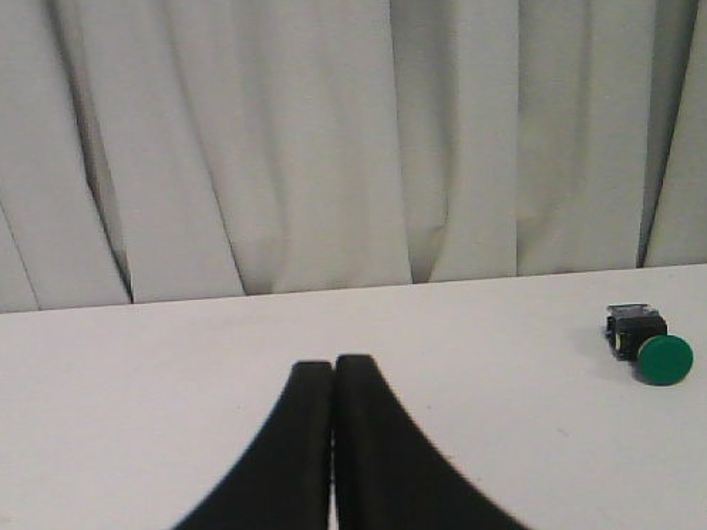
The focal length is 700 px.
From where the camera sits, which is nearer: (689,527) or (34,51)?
(689,527)

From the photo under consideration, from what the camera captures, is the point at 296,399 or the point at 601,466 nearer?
the point at 296,399

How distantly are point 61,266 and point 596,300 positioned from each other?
508mm

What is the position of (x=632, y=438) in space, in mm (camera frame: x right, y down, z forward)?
(179, 111, 456)

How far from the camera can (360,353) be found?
58.0 cm

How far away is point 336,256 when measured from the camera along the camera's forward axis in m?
0.679

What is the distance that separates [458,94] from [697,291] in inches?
11.24

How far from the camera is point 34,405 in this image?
1.816 feet

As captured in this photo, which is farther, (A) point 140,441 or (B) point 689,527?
(A) point 140,441

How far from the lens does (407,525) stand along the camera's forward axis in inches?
2.77

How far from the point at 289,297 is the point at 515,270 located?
0.225 meters

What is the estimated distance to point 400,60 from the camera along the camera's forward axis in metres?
0.602

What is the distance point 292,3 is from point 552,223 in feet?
1.026

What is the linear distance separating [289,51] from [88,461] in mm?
354

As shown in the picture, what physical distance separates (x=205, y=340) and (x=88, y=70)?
0.254 m

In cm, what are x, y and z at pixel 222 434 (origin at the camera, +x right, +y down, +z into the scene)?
(-9.3, 12.0, 49.8)

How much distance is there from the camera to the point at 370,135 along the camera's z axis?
61.5 cm

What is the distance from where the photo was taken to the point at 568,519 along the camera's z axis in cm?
39.6

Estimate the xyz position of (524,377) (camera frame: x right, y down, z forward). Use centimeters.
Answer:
(12.9, 8.5, 53.1)

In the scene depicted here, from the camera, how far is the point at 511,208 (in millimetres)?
651

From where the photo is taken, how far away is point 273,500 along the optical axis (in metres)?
0.075

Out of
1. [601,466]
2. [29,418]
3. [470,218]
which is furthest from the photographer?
[470,218]

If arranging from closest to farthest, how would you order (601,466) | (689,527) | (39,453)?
(689,527) < (601,466) < (39,453)
